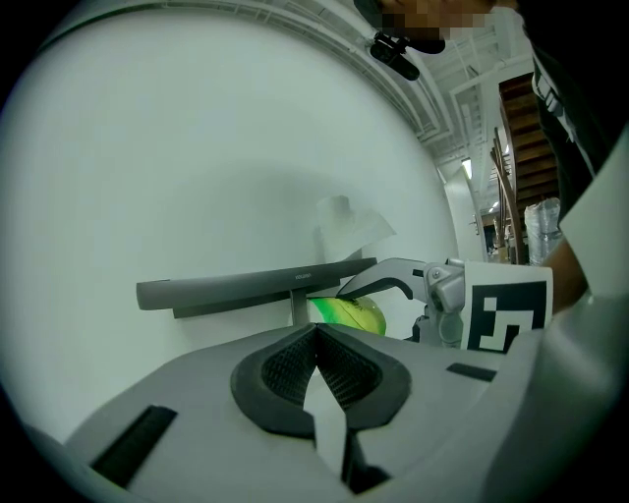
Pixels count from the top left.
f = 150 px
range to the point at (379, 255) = 15.8 inches
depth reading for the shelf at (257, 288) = 4.6 inches
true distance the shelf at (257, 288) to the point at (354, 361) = 3.6 inches
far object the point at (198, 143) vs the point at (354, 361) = the point at (198, 143)
